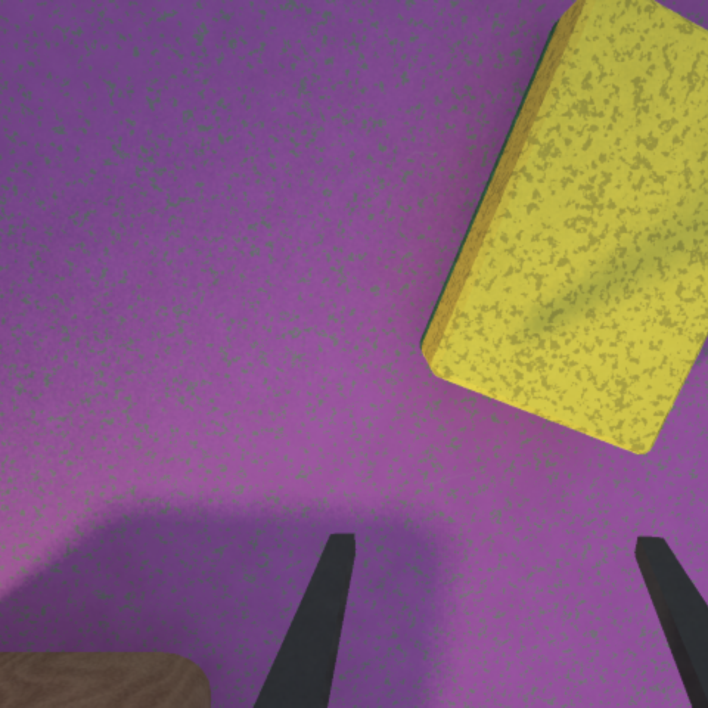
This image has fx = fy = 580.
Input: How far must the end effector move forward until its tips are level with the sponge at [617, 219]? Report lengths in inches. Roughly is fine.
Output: roughly 3 inches
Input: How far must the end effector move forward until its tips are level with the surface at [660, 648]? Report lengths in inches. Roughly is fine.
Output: roughly 3 inches
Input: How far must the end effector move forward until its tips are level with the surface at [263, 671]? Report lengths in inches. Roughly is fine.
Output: roughly 2 inches
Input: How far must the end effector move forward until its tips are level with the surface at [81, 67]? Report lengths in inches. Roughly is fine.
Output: roughly 4 inches
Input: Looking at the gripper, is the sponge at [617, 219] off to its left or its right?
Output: right
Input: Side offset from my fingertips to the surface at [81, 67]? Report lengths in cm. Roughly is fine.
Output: left by 11 centimeters
